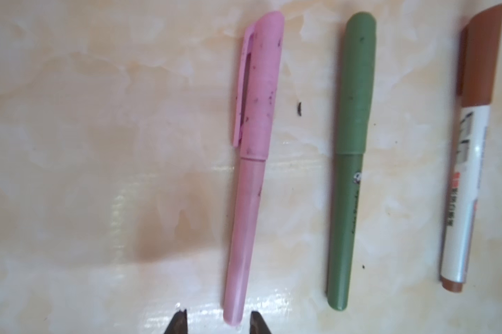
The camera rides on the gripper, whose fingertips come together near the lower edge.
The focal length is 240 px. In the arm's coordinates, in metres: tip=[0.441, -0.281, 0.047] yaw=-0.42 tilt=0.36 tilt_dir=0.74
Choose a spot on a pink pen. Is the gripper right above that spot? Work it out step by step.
Pink pen: pixel (263, 36)
Spot straight below the gripper: (206, 282)
Offset right in the picture ≈ 0.024 m
Offset up in the picture ≈ 0.109 m
Picture right, in the arm's axes = (cos(yaw), sin(yaw)) = (cos(-0.42), sin(-0.42)) = (0.913, -0.408)
Picture up, in the arm's axes = (-sin(yaw), cos(yaw)) = (0.408, 0.913)
Move = offset right * picture right + offset up * picture up = 0.024 * (0.913, -0.408) + 0.109 * (0.408, 0.913) = (0.066, 0.090) m
New position = tip + move = (0.441, -0.281) + (0.066, 0.090) = (0.507, -0.191) m
Length of the move = sqrt(0.066^2 + 0.090^2) = 0.112 m
Lined up (within 0.02 m)? 0.112 >= 0.02, so no
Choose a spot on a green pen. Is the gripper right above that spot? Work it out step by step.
Green pen: pixel (357, 77)
Spot straight below the gripper: (206, 282)
Offset right in the picture ≈ 0.069 m
Offset up in the picture ≈ 0.095 m
Picture right, in the arm's axes = (cos(yaw), sin(yaw)) = (cos(-0.42), sin(-0.42)) = (0.913, -0.408)
Picture up, in the arm's axes = (-sin(yaw), cos(yaw)) = (0.408, 0.913)
Move = offset right * picture right + offset up * picture up = 0.069 * (0.913, -0.408) + 0.095 * (0.408, 0.913) = (0.102, 0.059) m
New position = tip + move = (0.441, -0.281) + (0.102, 0.059) = (0.543, -0.222) m
Length of the move = sqrt(0.102^2 + 0.059^2) = 0.118 m
Lined up (within 0.02 m)? 0.118 >= 0.02, so no
